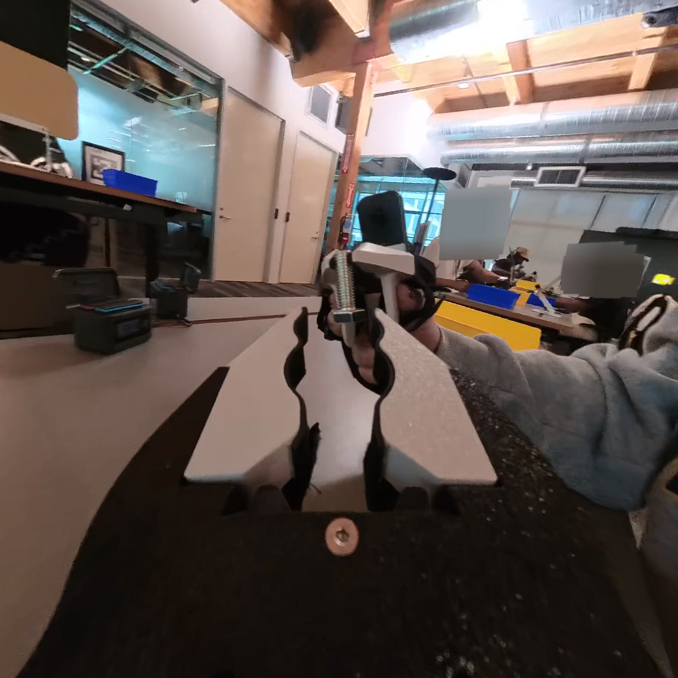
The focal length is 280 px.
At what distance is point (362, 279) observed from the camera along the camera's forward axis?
0.219m

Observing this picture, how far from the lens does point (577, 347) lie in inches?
84.92

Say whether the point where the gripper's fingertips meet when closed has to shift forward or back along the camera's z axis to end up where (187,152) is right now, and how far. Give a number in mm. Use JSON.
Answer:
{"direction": "forward", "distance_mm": 3272}

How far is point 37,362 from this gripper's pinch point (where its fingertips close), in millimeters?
348

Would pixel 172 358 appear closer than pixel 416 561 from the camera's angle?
No

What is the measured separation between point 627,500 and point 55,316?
715mm

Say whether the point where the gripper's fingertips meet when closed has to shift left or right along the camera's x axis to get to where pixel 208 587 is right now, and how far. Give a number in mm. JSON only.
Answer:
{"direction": "left", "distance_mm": 20}

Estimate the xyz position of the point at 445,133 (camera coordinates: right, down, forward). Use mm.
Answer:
(1683, -3251, 4496)

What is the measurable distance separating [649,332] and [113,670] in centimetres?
40.6

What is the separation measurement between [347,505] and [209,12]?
15.868 ft

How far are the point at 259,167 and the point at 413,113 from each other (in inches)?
99.04

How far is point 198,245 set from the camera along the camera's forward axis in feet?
12.865

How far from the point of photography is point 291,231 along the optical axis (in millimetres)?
4887

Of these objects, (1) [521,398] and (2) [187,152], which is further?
(2) [187,152]

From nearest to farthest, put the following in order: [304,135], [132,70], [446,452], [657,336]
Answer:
[446,452] → [657,336] → [132,70] → [304,135]

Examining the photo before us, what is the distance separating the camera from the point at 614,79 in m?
3.567

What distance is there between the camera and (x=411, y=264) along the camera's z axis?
0.185 metres

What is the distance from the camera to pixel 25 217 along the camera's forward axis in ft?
3.878

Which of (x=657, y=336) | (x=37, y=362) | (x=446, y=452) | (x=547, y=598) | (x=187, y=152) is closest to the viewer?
(x=547, y=598)

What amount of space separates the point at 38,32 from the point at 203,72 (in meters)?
3.109

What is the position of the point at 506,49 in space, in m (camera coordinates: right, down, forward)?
(1.792, -3.092, 3.043)

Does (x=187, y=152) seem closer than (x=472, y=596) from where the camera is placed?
No

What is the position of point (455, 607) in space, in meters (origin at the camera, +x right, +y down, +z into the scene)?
(0.017, 0.040, 0.042)

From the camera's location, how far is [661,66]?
3.246 m

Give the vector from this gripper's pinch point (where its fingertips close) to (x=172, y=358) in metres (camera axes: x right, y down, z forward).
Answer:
(-0.212, 0.041, 0.210)

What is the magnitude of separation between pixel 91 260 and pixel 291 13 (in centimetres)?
388.5

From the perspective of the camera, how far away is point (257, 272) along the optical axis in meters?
4.693
